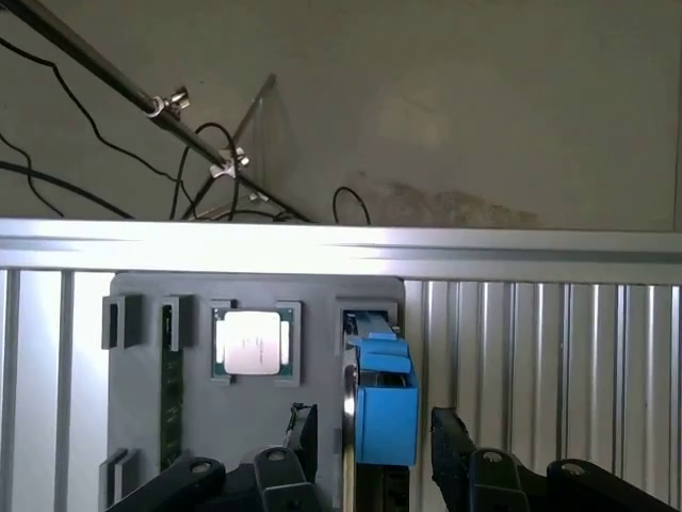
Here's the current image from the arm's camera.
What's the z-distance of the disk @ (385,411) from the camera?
The distance from the camera to the disk @ (385,411) is 141 mm.
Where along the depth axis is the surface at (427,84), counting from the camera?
The surface at (427,84) has a depth from the camera of 1164 mm.
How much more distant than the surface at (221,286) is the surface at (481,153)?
Behind the surface at (221,286), at a greater camera distance, sits the surface at (481,153), by 862 mm.
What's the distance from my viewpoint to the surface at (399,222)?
In camera coordinates, the surface at (399,222) has a depth of 1154 mm.
